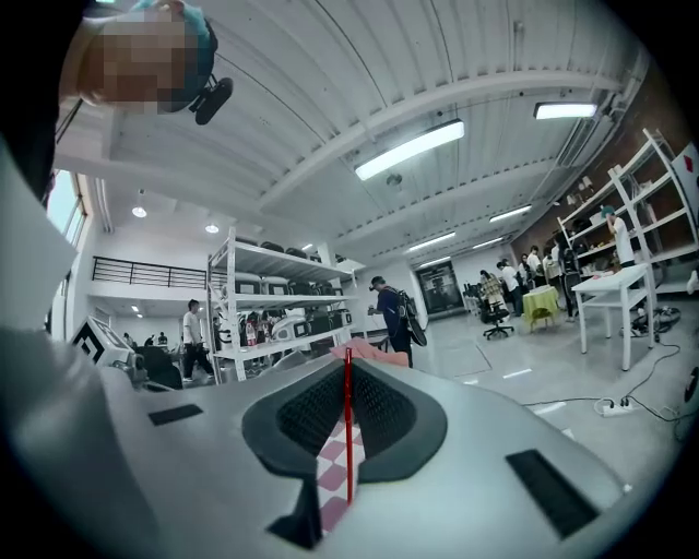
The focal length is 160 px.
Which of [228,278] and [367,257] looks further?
[367,257]

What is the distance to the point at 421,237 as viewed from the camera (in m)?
4.64

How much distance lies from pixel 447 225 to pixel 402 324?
3422 millimetres

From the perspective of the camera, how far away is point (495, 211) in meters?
3.45

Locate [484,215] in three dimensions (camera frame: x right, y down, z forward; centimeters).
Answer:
(381.1, -176.3, 367.3)

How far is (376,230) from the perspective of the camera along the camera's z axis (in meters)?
3.36

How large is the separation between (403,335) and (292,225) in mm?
2576

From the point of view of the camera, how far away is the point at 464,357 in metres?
2.30

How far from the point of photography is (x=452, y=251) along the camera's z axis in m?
5.13

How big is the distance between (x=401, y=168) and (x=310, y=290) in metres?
2.12

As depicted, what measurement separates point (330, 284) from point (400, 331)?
1.22 metres

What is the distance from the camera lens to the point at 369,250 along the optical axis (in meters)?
4.96

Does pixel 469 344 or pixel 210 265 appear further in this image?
pixel 469 344

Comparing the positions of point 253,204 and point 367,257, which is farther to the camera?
point 367,257

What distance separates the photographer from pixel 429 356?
2873 millimetres

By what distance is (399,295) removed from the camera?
2.38 m

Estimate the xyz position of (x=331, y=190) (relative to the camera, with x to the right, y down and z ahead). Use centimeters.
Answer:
(-25.3, -131.5, 227.9)

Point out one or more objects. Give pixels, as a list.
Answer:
- red star stick (348, 437)
